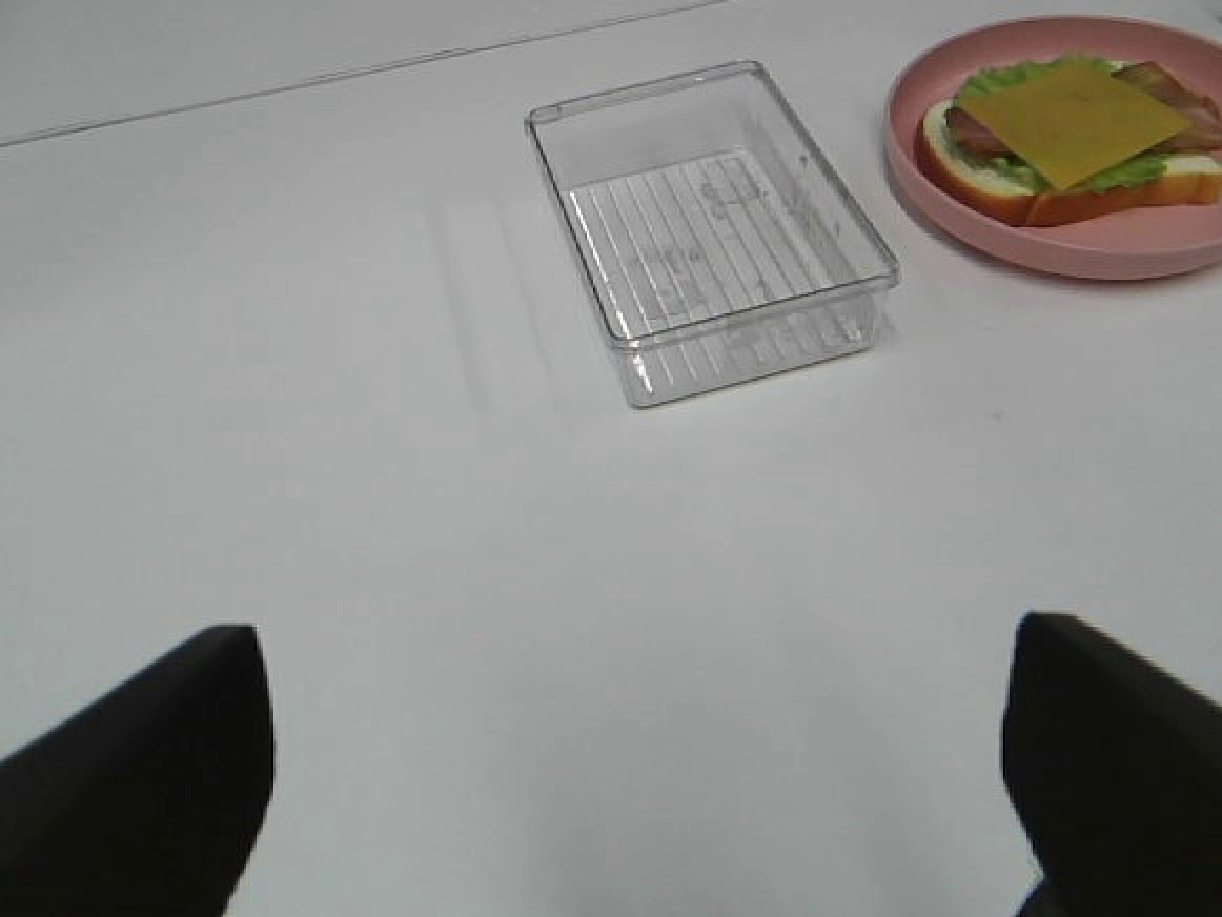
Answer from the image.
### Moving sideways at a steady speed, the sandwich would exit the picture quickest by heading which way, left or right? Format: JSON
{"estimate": "right"}

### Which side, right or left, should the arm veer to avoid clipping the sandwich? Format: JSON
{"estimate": "left"}

